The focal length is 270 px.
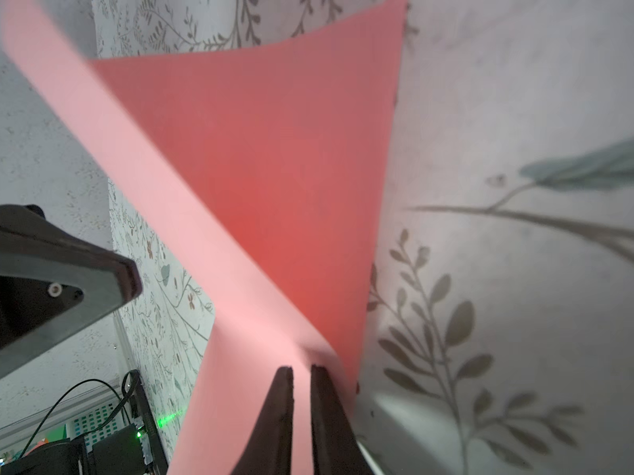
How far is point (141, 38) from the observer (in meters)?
0.19

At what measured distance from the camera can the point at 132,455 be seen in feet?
1.09

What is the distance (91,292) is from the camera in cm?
9.9

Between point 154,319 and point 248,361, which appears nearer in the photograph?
point 248,361

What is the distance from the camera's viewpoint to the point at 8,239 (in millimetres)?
92

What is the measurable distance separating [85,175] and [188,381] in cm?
41.8

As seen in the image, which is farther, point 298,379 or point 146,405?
point 146,405

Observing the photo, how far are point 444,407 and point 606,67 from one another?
6.9 cm

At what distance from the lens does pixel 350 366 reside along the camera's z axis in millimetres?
86

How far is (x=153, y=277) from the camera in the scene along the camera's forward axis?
261 millimetres

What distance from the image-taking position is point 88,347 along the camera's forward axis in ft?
1.86

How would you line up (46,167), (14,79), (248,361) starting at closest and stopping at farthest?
(248,361) < (14,79) < (46,167)

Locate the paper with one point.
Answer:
[275,165]

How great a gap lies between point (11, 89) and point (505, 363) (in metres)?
0.58

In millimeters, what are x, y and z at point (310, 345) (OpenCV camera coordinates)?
(-3, 36, 96)

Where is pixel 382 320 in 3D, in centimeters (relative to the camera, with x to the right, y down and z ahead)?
(1.8, 2.2, 7.6)

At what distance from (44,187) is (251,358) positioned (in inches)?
20.06

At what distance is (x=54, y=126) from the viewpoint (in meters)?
0.38
